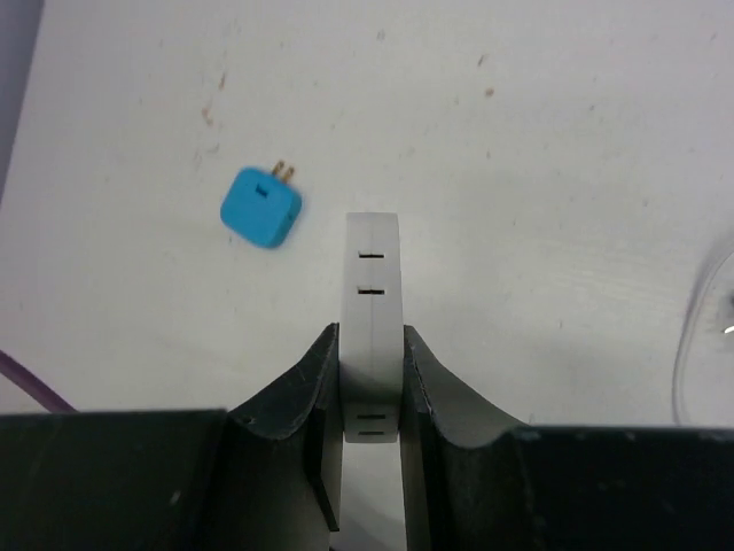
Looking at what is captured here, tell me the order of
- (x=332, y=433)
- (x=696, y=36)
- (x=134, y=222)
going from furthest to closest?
(x=134, y=222) > (x=696, y=36) > (x=332, y=433)

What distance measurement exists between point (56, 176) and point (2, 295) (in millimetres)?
155

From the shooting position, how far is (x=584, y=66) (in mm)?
305

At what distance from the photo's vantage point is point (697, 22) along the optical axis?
282mm

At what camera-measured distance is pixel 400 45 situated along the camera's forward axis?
0.358 m

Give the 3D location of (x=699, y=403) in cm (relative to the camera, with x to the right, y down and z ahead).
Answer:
(19.1, 7.2, 26.4)

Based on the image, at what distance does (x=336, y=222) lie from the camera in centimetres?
36.5

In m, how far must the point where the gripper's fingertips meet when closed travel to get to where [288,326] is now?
0.235

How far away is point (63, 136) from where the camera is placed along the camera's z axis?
0.506m

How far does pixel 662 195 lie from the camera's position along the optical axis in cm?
28.1

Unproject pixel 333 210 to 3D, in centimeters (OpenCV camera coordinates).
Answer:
(-3.5, -5.8, 36.7)

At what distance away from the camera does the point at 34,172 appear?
520mm

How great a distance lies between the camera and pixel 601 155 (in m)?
0.296

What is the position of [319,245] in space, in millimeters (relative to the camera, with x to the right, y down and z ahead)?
(-46, -31, 369)

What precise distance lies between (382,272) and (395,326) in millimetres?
17

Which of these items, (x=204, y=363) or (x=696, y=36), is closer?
(x=696, y=36)

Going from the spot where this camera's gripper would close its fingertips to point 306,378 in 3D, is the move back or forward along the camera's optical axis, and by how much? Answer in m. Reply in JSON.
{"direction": "back", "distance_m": 0.051}

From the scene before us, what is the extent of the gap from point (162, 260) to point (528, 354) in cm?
34.1

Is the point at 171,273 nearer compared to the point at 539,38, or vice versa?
the point at 539,38

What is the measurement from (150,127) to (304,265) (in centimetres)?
23.7

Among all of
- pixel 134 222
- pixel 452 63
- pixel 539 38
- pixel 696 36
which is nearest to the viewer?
pixel 696 36

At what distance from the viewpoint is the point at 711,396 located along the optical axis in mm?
262

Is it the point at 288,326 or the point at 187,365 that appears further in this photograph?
the point at 187,365

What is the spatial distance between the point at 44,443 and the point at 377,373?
0.278 feet

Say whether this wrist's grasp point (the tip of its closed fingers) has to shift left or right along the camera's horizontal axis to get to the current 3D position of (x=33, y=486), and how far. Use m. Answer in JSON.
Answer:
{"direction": "left", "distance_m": 0.023}

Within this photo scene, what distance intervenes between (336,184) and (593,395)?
243 millimetres

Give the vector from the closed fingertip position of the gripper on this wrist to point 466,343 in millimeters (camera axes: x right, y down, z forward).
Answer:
(65, 25, 169)
